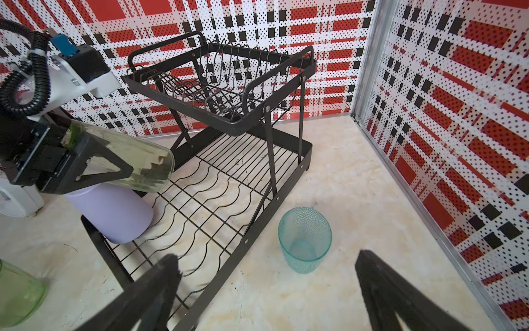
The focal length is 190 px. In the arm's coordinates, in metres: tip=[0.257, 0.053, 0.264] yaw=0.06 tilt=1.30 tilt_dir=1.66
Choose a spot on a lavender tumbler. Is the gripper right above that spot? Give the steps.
Lavender tumbler: pixel (115, 211)
Where the gripper would land: below the image
Error right in the image ≈ -0.274 m
Error up in the image ≈ 0.147 m
Image right, in the arm's axes = (cos(yaw), sin(yaw)) = (cos(0.06), sin(0.06)) = (0.998, 0.060)
Image up, in the arm's axes = (-sin(yaw), cos(yaw)) = (-0.060, 0.998)
Move = error right * image right + error up * image up = -0.274 * (0.998, 0.060) + 0.147 * (-0.060, 0.998) = (-0.282, 0.130) m
Goal = tip + move = (0.257, 0.053) + (-0.282, 0.130) = (-0.025, 0.183) m
Length of the move = sqrt((-0.282)^2 + 0.130^2) = 0.311 m
Lined up (within 0.02 m)? 0.311 >= 0.02, so no
